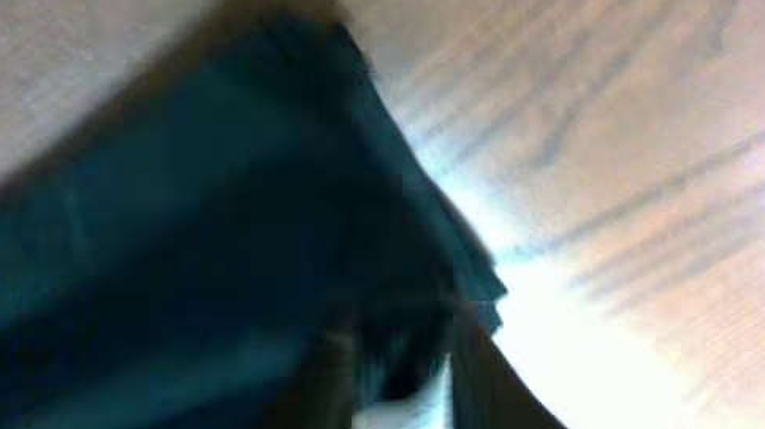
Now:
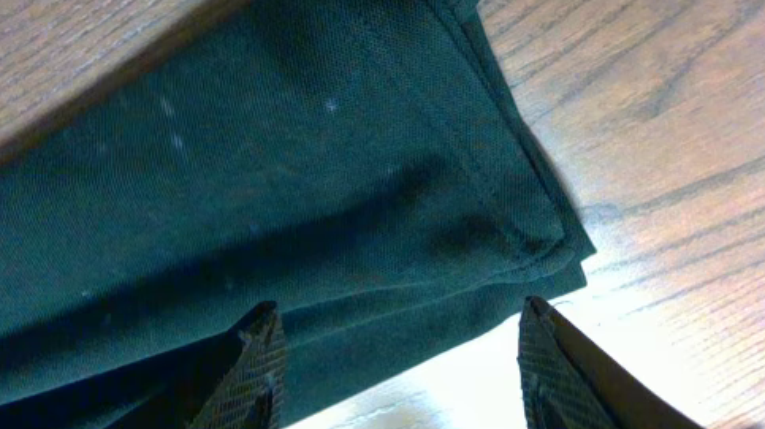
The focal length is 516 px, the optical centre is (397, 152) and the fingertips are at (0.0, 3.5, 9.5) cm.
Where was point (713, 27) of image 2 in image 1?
[586, 83]
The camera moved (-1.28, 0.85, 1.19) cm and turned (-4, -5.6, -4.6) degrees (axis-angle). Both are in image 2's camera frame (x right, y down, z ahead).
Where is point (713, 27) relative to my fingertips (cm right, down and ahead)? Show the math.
Match in image 1: (586, 83)
Lens distortion: small
With the camera's turn undone = (586, 83) rotated by (4, 5.6, 4.6) degrees = (655, 61)
Parallax in x = 655 - 713 = -58 px
Pixels from centre = 655 - 397 = 258 px
Depth = (focal length * move right - pixels from centre * move ahead) / parallax = (516 * (-1.28) - 258 * 1.19) / (-58) = (-660.48 - 307.02) / (-58) = -967.5 / (-58) = 16.7 cm
Right of the camera = (x - centre x) * depth / focal length = (713 - 397) * 16.7 / 516 = 10.2 cm
Down from the camera = (y - centre y) * depth / focal length = (27 - 152) * 16.7 / 516 = -4.0 cm
From the fingertips = (right, down, depth) - fingertips = (10.2, -4.0, 16.7) - (0.0, 3.5, 9.5) = (10.2, -7.5, 7.2) cm
Between the fingers? no
